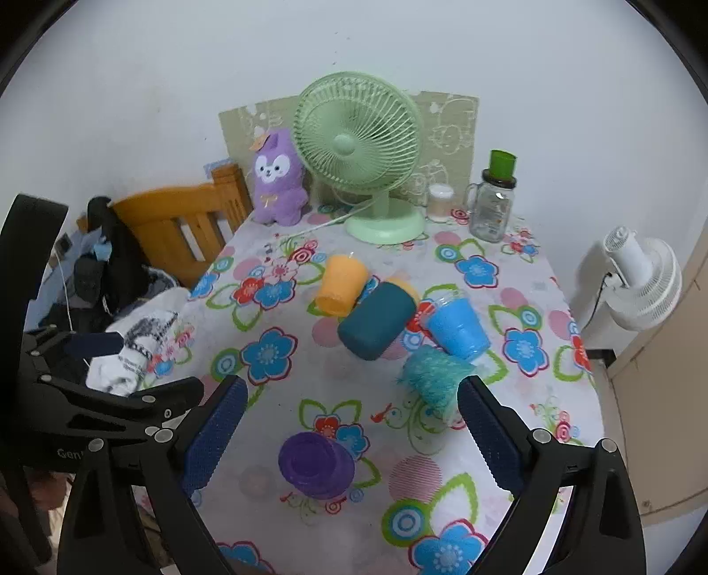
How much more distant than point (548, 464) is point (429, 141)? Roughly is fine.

46cm.

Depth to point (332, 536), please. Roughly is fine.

21cm.

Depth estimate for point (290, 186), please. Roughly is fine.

55cm.

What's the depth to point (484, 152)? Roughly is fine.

50cm.

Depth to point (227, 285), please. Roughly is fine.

48cm.

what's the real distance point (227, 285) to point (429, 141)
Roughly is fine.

52cm.

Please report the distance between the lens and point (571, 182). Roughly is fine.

47cm.

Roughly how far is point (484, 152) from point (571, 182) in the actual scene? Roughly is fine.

26cm.

